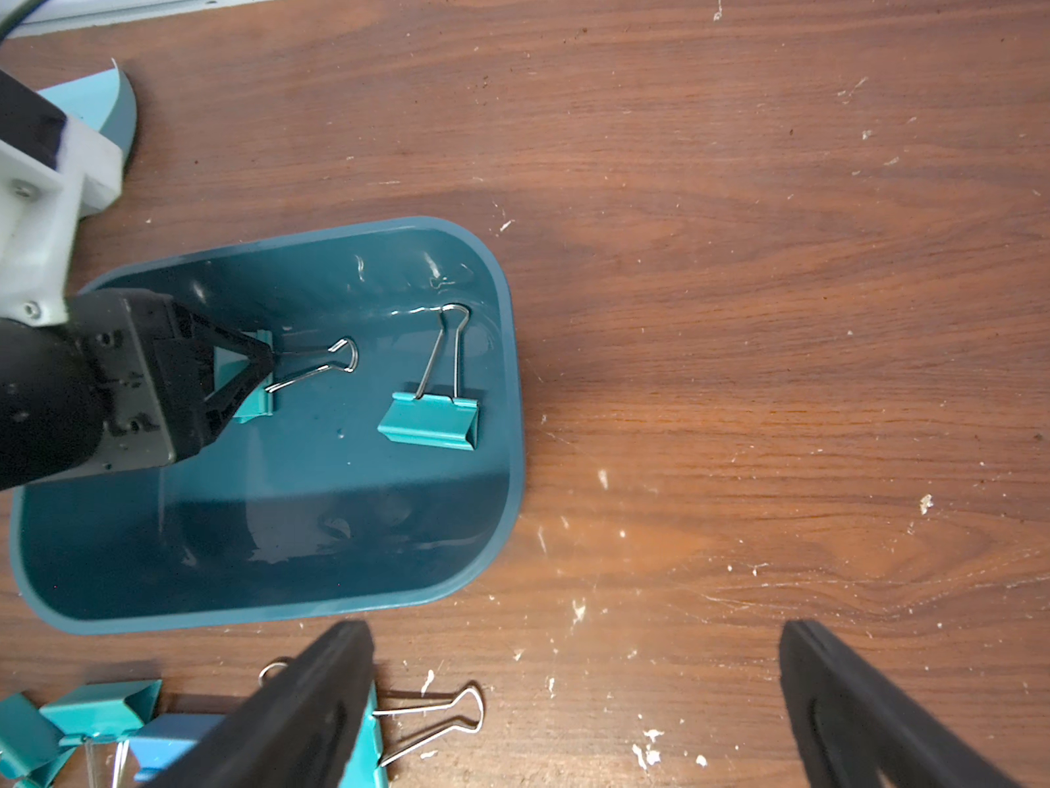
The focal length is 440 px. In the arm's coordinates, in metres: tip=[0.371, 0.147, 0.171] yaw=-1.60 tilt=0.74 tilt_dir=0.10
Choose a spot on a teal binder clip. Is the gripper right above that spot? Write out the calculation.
Teal binder clip: pixel (433, 421)
Where the gripper would land: (587, 576)
Offset right in the picture ≈ -0.085 m
Offset up in the picture ≈ 0.078 m
Picture right, in the arm's axes = (cos(yaw), sin(yaw)) = (cos(-1.60), sin(-1.60)) = (-0.029, -1.000)
Picture up, in the arm's axes = (-sin(yaw), cos(yaw)) = (1.000, -0.029)
Move = offset right * picture right + offset up * picture up = -0.085 * (-0.029, -1.000) + 0.078 * (1.000, -0.029) = (0.080, 0.083) m
Target = tip + move = (0.371, 0.147) + (0.080, 0.083) = (0.451, 0.230) m
Length of the move = sqrt(0.080^2 + 0.083^2) = 0.115 m
Lined up (within 0.02 m)? 0.115 >= 0.02, so no
